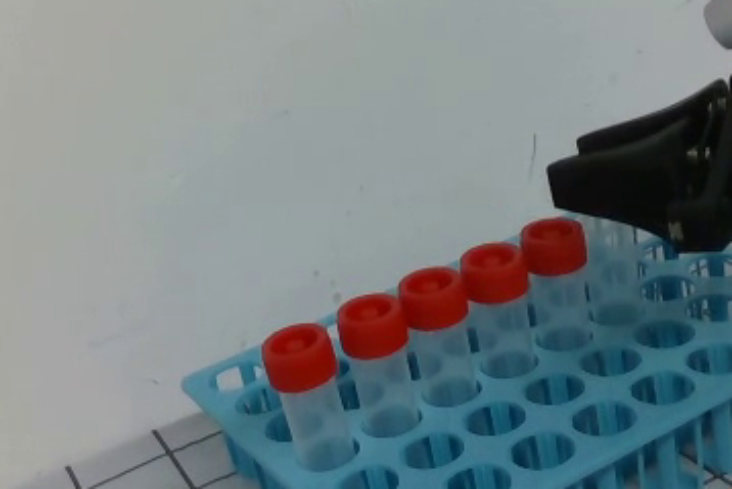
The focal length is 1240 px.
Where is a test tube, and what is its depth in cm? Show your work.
Position in the image: (299, 352)
Opposite edges: (288, 326), (334, 466)
Apparent size = √((334 - 288)² + (466 - 326)²) = 147 px
True size ≈ 6.4 cm
Distance from the camera = focal length × true size / apparent size = 1240 × 6.4 / 147 = 54.0 cm
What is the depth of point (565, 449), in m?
0.51
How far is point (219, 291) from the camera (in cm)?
68.7
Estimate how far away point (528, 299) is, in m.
0.57
